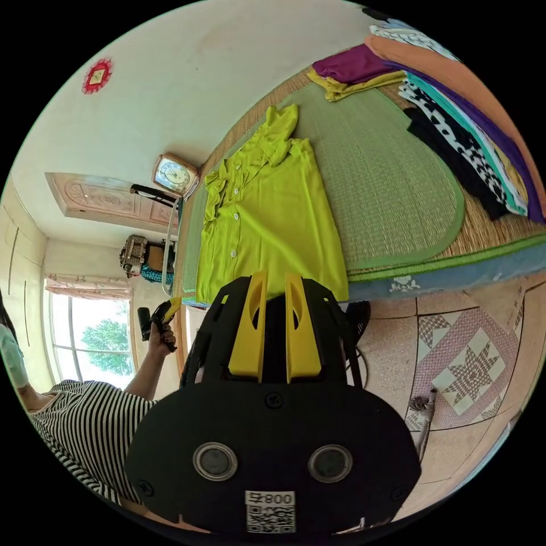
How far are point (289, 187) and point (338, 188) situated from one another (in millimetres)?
150

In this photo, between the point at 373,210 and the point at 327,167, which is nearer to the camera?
the point at 373,210

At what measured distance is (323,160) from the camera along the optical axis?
0.325 metres

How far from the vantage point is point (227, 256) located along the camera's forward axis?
1.900 feet

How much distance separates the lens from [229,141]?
0.804m

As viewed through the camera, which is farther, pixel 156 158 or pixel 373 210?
pixel 156 158

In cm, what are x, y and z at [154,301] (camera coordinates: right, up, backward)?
(-272.7, -53.7, -298.5)

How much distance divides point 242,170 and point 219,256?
0.402m

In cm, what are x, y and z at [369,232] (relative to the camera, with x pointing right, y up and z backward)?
(16.9, 7.9, -24.4)

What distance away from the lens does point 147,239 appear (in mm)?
2393

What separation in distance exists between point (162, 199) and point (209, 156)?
0.852 metres

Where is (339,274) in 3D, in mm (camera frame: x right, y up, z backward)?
(114, 6, -264)

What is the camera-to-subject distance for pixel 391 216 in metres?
0.216

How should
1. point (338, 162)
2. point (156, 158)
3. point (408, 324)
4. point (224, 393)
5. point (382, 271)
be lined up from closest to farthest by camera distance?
point (224, 393) → point (382, 271) → point (338, 162) → point (408, 324) → point (156, 158)

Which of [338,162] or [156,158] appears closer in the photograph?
[338,162]

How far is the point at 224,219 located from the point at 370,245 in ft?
2.000

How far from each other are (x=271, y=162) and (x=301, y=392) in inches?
22.72

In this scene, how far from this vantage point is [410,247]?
19.1 centimetres

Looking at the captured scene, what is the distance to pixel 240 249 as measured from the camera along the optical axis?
52.3 cm

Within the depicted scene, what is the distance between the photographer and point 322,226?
30.0 centimetres

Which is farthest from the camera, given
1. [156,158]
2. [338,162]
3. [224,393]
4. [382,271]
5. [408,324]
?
[156,158]

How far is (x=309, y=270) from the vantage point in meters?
0.305

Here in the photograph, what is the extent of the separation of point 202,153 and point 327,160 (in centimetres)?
126.6
